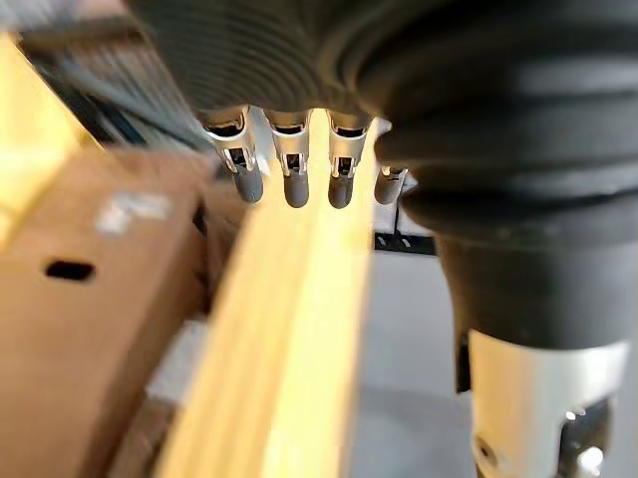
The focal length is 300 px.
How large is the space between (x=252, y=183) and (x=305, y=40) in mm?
94

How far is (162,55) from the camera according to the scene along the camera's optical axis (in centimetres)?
7.5

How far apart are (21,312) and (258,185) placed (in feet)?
1.28

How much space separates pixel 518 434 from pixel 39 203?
59.8cm

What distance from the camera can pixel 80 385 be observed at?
0.986 feet

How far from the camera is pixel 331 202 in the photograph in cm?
16.6

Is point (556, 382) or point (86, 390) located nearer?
point (556, 382)

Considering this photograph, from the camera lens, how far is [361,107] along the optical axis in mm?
79

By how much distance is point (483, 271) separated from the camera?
64mm

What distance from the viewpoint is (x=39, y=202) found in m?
0.43

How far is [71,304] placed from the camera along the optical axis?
34.5cm

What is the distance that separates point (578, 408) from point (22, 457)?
1.422ft

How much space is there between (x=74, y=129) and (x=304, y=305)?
0.58 metres

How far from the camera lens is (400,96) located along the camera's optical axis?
0.198 feet

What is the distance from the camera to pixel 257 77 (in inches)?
3.08

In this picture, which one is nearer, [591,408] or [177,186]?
[591,408]

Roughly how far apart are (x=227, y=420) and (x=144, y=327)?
0.22 m

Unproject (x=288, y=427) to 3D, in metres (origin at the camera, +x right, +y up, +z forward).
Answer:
(-0.026, -0.107, 0.183)

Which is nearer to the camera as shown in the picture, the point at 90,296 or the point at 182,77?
the point at 182,77

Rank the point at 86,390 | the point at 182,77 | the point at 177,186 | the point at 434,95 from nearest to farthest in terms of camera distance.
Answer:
the point at 434,95
the point at 182,77
the point at 86,390
the point at 177,186

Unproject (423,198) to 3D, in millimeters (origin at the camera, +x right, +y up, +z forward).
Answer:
(22, 12, 69)

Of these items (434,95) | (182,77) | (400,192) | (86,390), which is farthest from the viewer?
(86,390)

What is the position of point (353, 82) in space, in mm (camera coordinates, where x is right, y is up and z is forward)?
(5, 39, 68)
